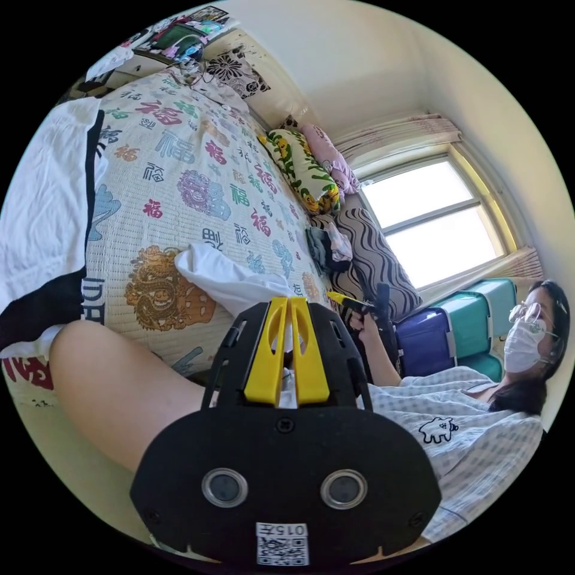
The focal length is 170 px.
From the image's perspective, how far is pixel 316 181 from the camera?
126.7 cm

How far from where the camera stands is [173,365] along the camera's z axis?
0.911 ft

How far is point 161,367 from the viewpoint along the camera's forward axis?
0.613ft

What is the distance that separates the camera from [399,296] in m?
1.197

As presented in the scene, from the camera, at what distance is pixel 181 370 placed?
0.965ft

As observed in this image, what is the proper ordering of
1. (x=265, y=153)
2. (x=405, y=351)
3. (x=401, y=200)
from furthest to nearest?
1. (x=401, y=200)
2. (x=265, y=153)
3. (x=405, y=351)

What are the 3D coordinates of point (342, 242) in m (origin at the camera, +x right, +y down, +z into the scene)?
(0.401, -0.389, 1.234)

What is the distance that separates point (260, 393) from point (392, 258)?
1.582m

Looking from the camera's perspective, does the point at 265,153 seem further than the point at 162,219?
Yes

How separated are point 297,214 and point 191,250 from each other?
1094 mm

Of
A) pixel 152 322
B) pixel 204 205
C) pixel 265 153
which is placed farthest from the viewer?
pixel 265 153

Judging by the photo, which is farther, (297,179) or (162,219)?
(297,179)

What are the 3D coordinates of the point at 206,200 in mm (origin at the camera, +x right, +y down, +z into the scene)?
(-270, -292, 447)

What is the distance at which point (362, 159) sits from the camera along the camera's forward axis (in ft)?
5.065

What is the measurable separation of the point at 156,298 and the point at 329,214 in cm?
162.6

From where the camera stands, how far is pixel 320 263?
120.2cm

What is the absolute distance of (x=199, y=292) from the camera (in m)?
0.362

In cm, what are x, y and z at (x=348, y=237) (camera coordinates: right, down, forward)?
(51.9, -50.5, 142.9)

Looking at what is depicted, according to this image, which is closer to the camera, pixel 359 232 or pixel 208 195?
pixel 208 195

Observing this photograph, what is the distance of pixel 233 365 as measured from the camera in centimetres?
7.1

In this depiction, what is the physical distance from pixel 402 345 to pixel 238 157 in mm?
1464

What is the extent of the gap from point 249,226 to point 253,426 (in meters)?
0.663

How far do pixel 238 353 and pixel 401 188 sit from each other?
2.535 metres
